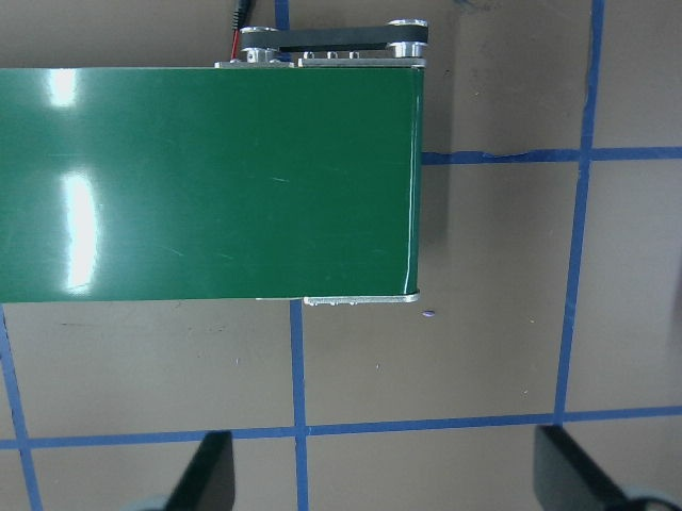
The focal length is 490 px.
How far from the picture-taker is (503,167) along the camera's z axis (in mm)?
396

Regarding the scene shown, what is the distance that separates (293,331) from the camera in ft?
1.378

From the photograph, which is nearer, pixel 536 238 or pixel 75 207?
pixel 75 207

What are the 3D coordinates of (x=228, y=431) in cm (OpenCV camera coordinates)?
(-10.4, 15.8, 44.0)

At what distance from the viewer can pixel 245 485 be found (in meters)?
0.454

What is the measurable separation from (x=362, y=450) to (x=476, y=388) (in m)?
0.119

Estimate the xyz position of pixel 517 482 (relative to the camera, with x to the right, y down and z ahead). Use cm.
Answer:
(16.4, 21.8, 47.0)

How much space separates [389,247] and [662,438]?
1.157ft

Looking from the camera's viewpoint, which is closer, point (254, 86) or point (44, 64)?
point (254, 86)

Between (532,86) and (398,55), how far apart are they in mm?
135

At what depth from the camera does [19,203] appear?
0.313 meters

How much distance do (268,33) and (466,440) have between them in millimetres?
379

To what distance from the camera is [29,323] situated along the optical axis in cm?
40.6

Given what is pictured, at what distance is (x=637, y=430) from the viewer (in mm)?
463

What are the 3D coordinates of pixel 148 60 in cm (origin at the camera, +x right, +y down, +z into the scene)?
(-14.5, -14.4, 36.2)

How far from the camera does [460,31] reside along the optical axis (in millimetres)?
369

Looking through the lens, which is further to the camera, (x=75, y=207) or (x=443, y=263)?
(x=443, y=263)

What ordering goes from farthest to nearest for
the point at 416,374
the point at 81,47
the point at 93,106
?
the point at 416,374 → the point at 81,47 → the point at 93,106

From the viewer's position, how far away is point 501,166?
0.395 meters

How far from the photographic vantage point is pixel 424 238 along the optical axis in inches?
16.01

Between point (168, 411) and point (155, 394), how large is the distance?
0.065 feet

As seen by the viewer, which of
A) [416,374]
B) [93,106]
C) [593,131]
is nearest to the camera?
[93,106]

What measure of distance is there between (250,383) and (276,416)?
3.9 centimetres
